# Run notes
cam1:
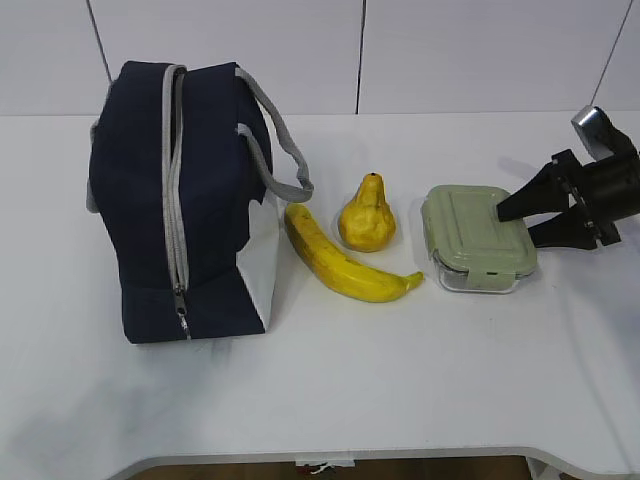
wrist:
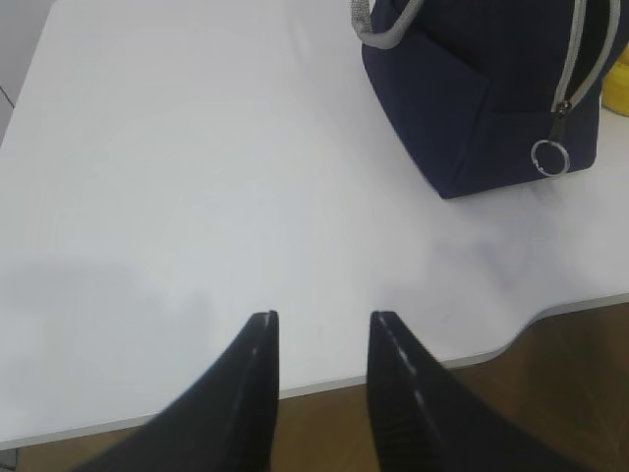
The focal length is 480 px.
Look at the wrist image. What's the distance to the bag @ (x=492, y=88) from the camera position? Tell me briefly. 33.0 centimetres from the camera.
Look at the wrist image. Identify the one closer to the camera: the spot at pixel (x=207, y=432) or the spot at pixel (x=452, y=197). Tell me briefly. the spot at pixel (x=207, y=432)
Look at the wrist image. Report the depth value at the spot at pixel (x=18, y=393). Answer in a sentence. Its depth is about 33.1 centimetres.
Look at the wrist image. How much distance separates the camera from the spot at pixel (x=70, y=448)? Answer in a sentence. The camera is 32.3 centimetres from the spot at pixel (x=70, y=448).
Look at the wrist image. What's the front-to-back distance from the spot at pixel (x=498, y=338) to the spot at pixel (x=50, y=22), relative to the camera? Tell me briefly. Around 29.6 centimetres, I think.
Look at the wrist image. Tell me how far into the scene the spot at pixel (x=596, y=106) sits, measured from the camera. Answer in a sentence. It's about 36.9 centimetres away.
